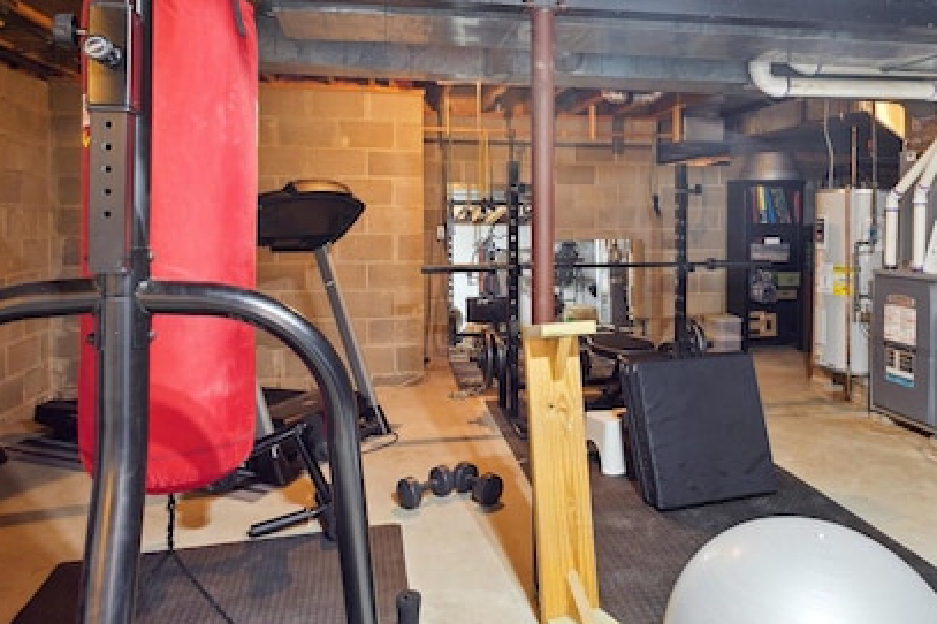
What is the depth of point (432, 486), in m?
3.04
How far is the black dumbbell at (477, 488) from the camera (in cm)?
298.2
